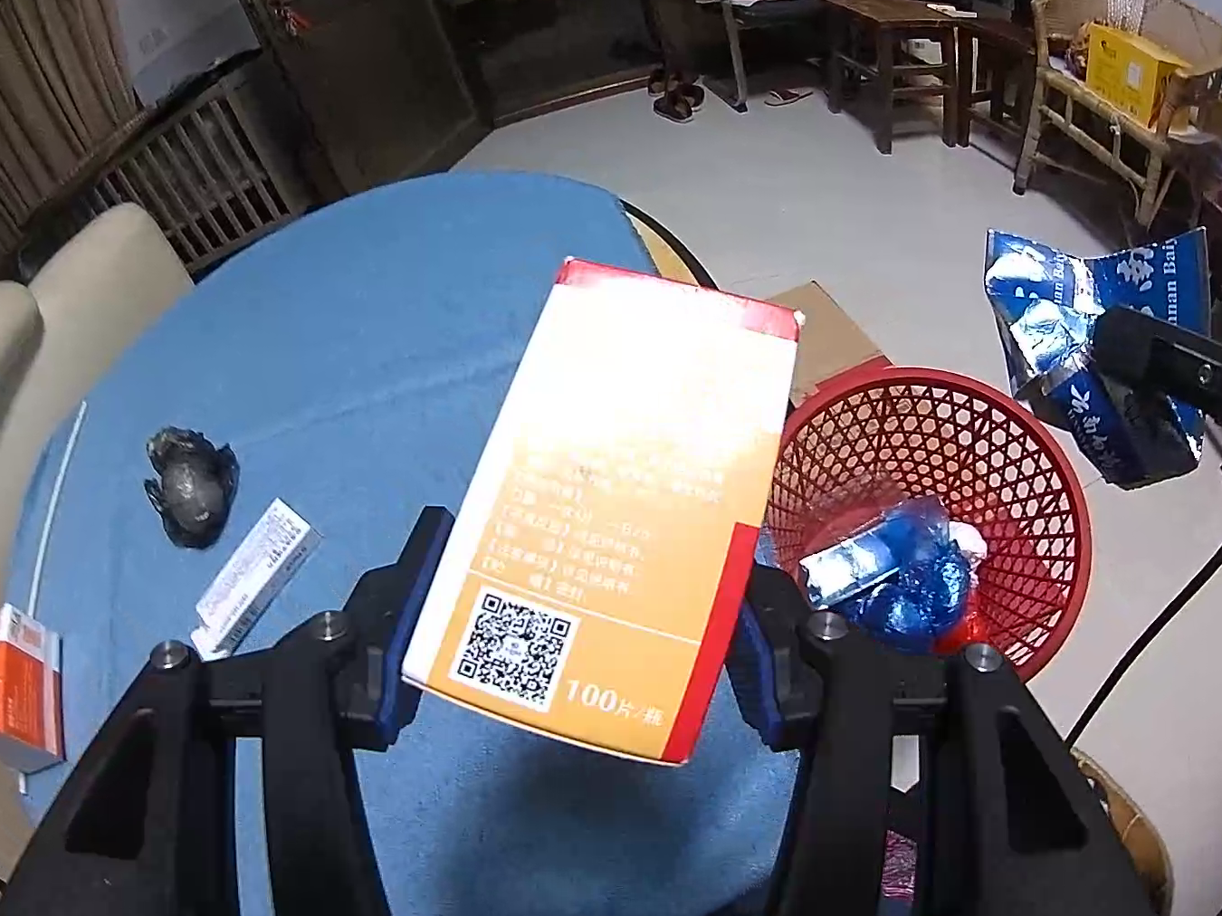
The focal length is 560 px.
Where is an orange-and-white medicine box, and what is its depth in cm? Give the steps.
Pixel: (615, 509)
Edge pixels: (479, 463), (752, 549)
Size in pixels = √((752 - 479)² + (549 - 463)²) = 286 px
Real size ≈ 4.5 cm
Distance = focal length × real size / size in pixels = 560 × 4.5 / 286 = 8.8 cm
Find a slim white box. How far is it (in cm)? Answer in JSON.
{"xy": [260, 576], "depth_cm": 29.5}
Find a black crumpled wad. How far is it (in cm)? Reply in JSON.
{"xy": [190, 487], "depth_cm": 32.9}
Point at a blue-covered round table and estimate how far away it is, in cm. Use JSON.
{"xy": [355, 338], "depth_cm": 47.0}
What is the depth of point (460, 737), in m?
0.23
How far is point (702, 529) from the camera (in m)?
0.08
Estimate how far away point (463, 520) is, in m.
0.09
